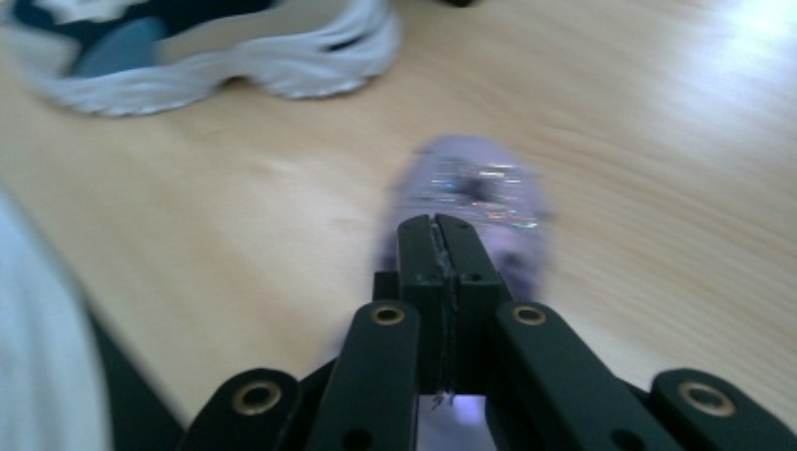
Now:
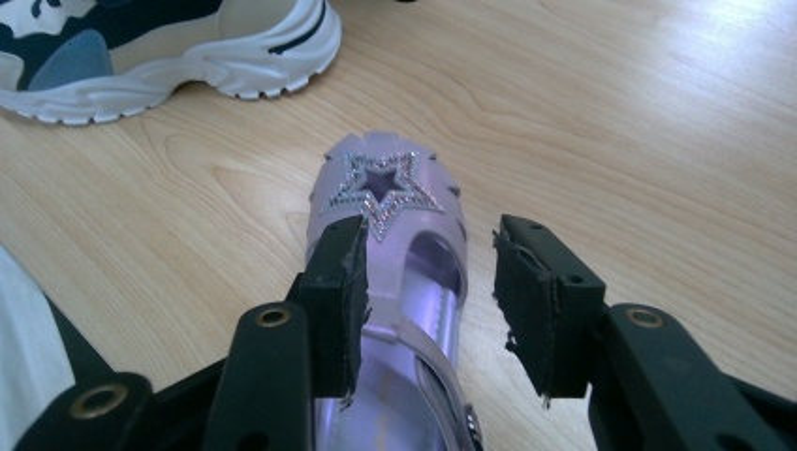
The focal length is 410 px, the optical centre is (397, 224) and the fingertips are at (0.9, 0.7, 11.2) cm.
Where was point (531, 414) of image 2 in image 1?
out of view
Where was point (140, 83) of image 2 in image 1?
[188, 76]
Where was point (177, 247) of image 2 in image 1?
[221, 247]
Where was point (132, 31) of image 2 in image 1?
[186, 21]
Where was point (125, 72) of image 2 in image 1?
[175, 63]
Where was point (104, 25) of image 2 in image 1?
[166, 13]
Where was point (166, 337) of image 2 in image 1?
[207, 345]
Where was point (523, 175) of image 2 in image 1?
[586, 194]
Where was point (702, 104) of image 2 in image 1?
[757, 122]
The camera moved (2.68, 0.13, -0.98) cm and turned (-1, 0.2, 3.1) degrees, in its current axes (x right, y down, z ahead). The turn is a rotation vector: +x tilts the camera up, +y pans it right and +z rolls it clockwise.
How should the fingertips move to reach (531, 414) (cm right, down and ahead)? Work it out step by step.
Match in image 1: out of view, so can't triangulate
Depth ≈ 16.4 cm
Right of the camera = (x - centre x) × depth / focal length = (531 - 397) × 16.4 / 410 = 5.4 cm
Down from the camera = (y - centre y) × depth / focal length = (414 - 224) × 16.4 / 410 = 7.6 cm
Offset = (right, down, depth) - fingertips = (5.4, 7.6, 16.4) - (0.9, 0.7, 11.2) = (4.5, 6.9, 5.2) cm
Would closing now pinch that exact spot? no
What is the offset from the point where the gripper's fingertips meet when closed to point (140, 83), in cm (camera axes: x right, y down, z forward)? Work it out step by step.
Match in image 1: (188, 76)
Lens distortion: small
Corrected for the turn = (188, 76) rotated by (1, -0.2, -3.1) degrees = (177, 79)
Parallax in x = 177 - 140 = 37 px
Pixels from centre = 177 - 397 = -220 px
Depth = (focal length × move right - pixels from centre × move ahead) / parallax = (410 × 2.68 - (-220) × (-0.98)) / 37 = (1098.8 - 215.6) / 37 = 883.2 / 37 = 23.9 cm
Right of the camera ≈ -15.2 cm
Down from the camera ≈ -8.3 cm
Offset = (right, down, depth) - fingertips = (-15.2, -8.3, 23.9) - (0.9, 0.7, 11.2) = (-16.1, -9.0, 12.7) cm
Would closing now pinch that exact spot? no
